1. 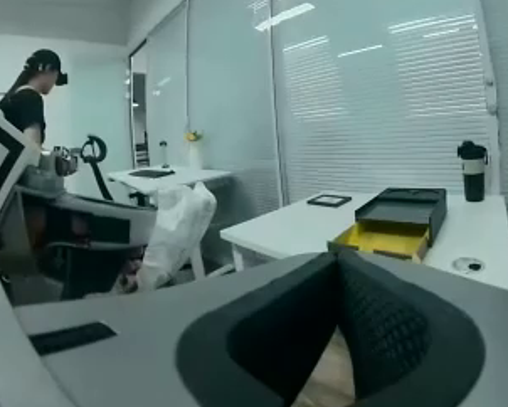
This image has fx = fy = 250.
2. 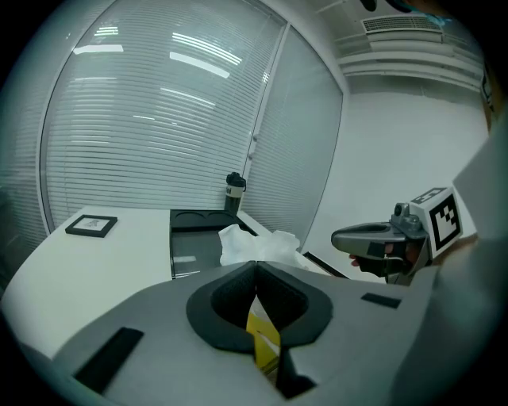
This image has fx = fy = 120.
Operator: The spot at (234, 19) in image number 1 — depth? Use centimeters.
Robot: 144.7
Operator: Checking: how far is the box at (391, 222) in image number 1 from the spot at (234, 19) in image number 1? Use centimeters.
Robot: 161.2
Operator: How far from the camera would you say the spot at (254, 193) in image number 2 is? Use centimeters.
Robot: 72.5
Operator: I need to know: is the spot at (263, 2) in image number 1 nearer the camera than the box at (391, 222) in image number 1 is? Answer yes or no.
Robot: no
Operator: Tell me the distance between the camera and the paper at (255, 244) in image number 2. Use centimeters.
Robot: 13.1
